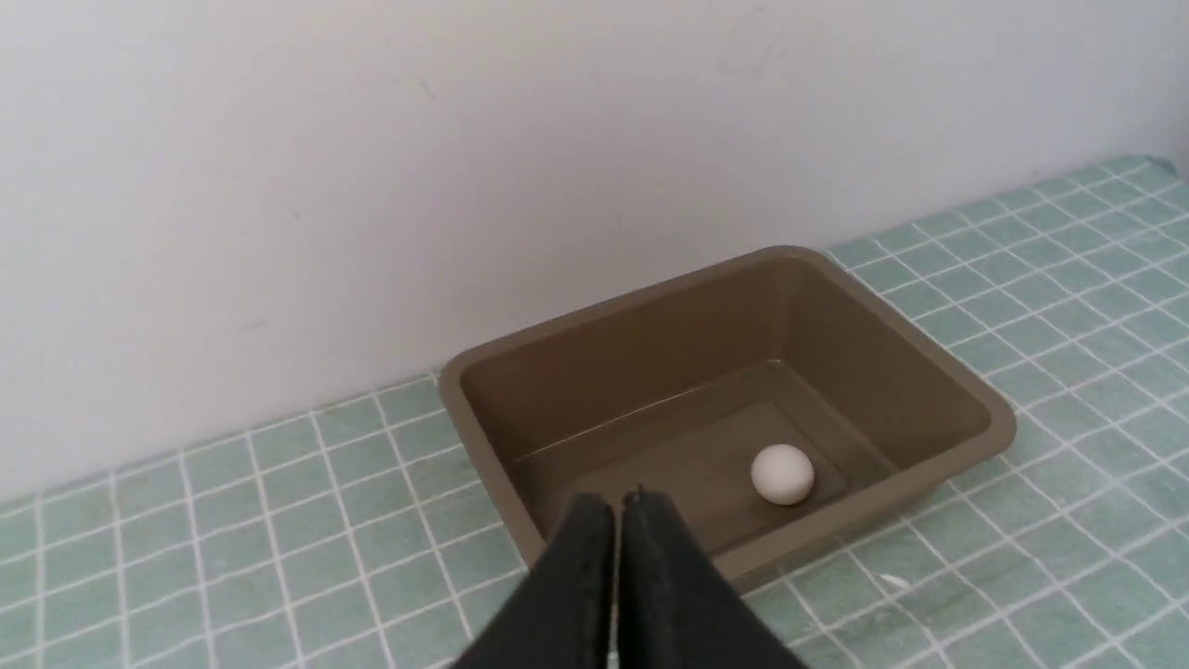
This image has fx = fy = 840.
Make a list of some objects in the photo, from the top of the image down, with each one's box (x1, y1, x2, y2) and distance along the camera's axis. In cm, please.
brown plastic bin: [441, 247, 1015, 588]; 63.6 cm
white ball: [751, 444, 815, 505]; 54.5 cm

